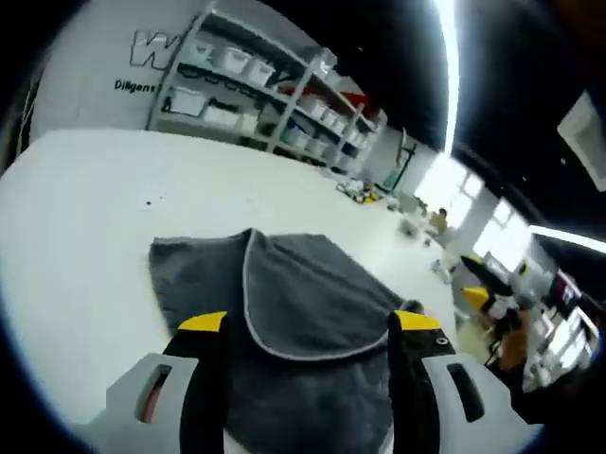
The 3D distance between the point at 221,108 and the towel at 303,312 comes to 2734 mm.
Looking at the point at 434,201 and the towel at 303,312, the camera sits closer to the towel at 303,312.
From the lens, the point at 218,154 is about 672 mm away.
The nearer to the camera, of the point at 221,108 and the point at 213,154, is the point at 213,154.
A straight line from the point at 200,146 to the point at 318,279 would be 704 mm long.
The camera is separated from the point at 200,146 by 672 mm.
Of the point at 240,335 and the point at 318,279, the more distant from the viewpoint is the point at 318,279.
